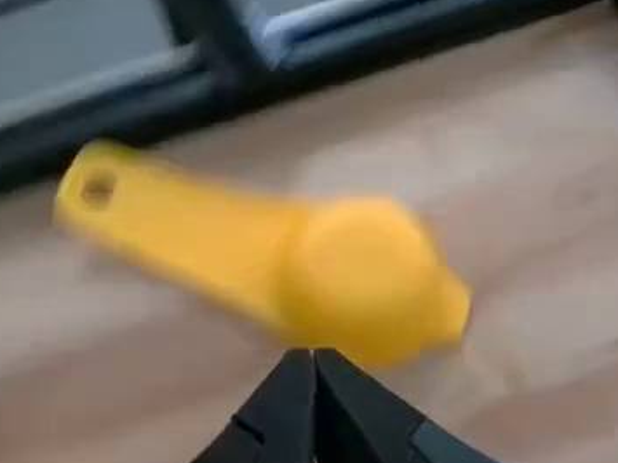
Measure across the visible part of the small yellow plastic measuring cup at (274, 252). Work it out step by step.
True size: about 14.7 cm
Edges: (58, 191), (468, 308)
Size in the image = sqrt((468 - 58)^2 + (308 - 191)^2) = 426 px
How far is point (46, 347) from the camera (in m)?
0.188
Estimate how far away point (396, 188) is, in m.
0.195
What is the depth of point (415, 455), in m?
0.064
